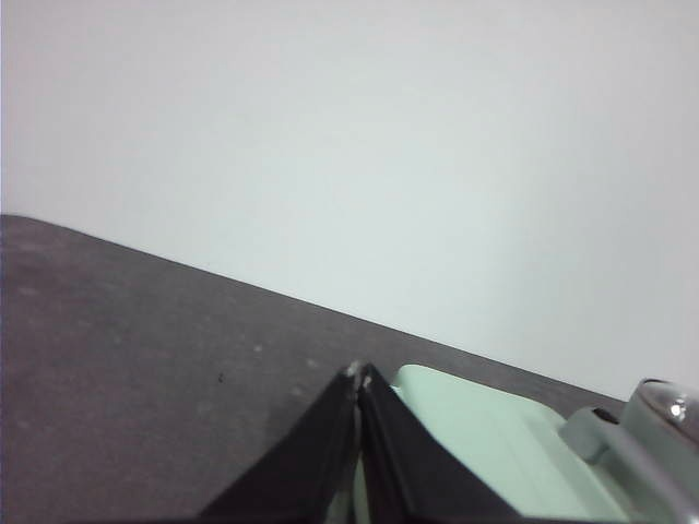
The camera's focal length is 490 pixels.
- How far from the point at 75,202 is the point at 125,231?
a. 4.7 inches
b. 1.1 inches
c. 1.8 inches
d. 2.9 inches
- d.
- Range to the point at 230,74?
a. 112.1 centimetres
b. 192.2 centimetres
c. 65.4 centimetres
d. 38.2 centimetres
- c.
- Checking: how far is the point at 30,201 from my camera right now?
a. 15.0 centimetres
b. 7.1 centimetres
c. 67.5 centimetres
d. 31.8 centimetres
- c.
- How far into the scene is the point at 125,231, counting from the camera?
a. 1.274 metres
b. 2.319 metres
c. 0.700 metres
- c.
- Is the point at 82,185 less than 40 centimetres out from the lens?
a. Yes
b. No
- b.
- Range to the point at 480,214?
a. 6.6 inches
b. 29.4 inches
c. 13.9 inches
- b.
